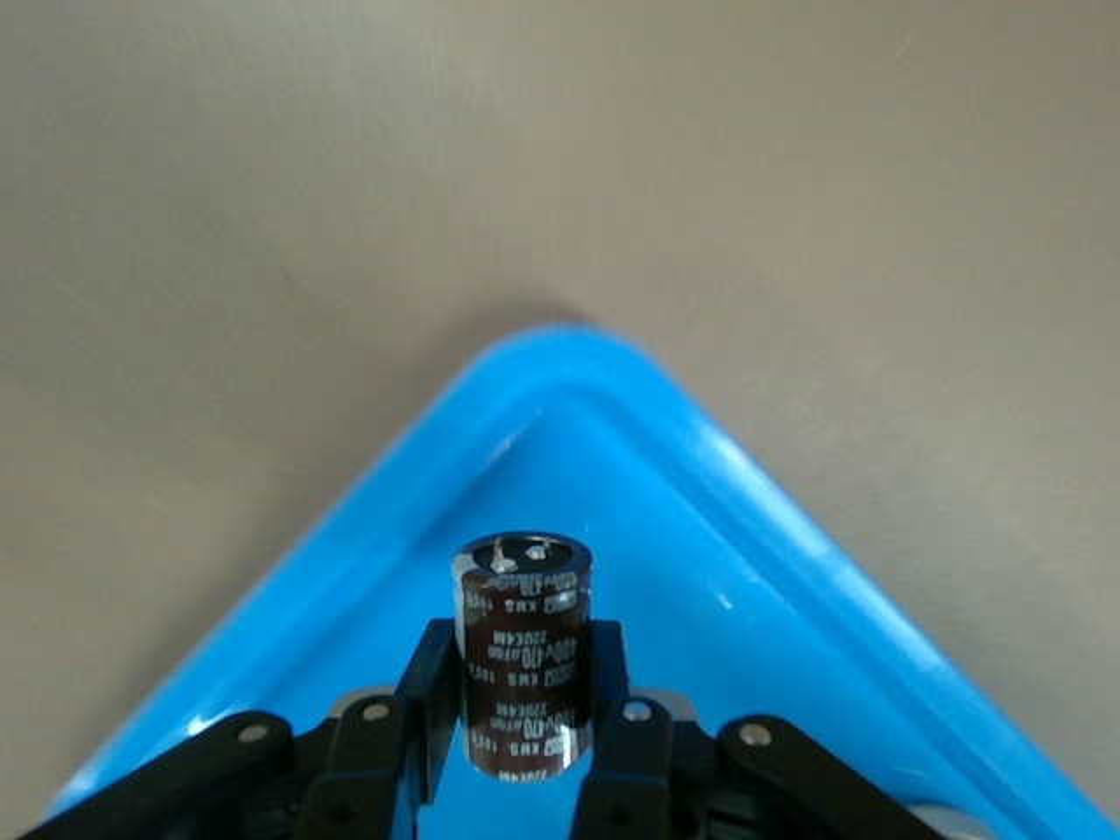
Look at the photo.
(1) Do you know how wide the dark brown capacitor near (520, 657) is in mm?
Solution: about 28 millimeters
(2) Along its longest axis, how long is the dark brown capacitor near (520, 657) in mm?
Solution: about 54 millimeters
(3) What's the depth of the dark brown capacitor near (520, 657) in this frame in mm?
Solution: about 140 millimeters
